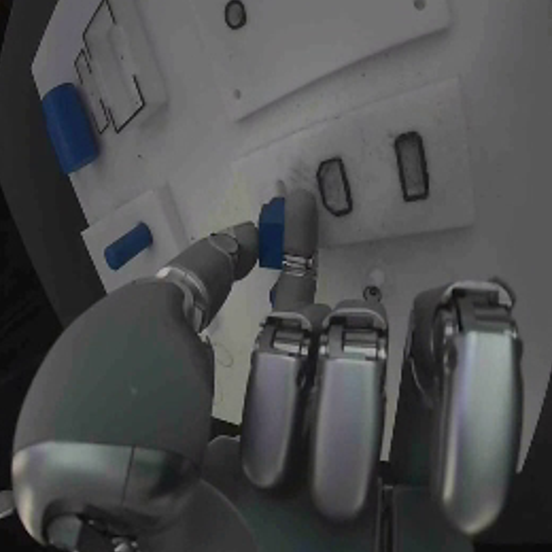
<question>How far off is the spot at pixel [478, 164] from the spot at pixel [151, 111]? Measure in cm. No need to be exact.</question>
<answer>19</answer>
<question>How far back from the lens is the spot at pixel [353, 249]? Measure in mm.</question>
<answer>155</answer>
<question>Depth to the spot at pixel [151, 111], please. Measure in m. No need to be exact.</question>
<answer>0.17</answer>
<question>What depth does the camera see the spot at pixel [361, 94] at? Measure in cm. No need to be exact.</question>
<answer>12</answer>
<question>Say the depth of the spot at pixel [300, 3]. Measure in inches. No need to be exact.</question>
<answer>4</answer>
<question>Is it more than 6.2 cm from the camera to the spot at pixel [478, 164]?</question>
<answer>Yes.</answer>
